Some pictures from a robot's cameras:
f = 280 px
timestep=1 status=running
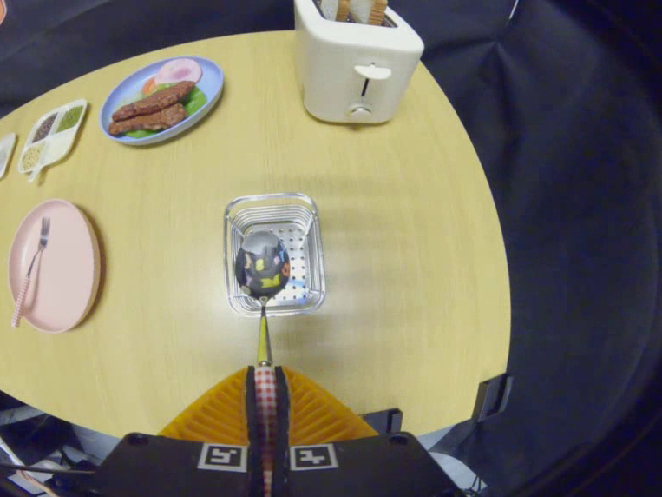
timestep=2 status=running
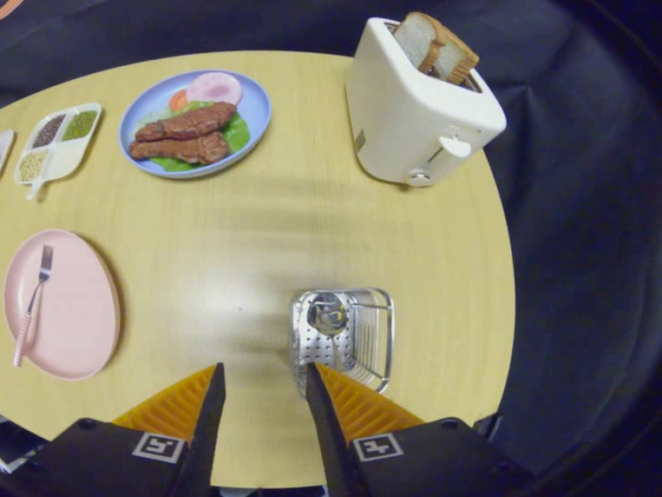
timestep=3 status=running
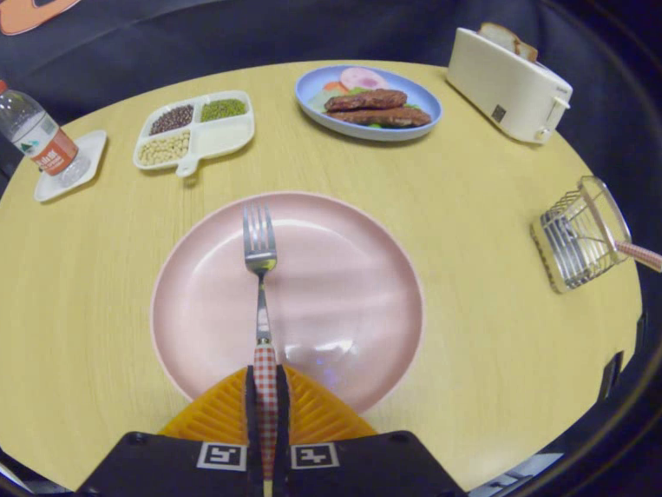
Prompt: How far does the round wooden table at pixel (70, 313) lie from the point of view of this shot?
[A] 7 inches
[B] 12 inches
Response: [A] 7 inches

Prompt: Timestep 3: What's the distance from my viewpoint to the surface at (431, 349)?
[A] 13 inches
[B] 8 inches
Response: [B] 8 inches

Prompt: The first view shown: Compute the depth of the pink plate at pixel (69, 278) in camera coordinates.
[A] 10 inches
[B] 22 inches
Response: [A] 10 inches

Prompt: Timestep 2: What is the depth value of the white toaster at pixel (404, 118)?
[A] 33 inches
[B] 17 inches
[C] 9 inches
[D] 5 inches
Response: [C] 9 inches

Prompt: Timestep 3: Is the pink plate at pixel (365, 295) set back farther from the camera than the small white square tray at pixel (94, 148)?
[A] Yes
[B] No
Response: [B] No

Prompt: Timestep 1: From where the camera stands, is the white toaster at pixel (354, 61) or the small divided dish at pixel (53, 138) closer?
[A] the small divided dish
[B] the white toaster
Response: [B] the white toaster

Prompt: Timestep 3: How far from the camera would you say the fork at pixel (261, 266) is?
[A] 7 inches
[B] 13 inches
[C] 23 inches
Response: [A] 7 inches

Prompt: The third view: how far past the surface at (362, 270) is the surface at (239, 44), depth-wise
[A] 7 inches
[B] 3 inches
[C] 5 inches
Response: [A] 7 inches

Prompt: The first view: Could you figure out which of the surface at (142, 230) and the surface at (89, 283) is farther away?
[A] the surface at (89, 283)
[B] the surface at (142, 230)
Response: [B] the surface at (142, 230)

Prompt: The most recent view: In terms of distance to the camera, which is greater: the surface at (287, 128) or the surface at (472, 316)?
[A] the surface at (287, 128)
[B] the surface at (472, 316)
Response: [A] the surface at (287, 128)

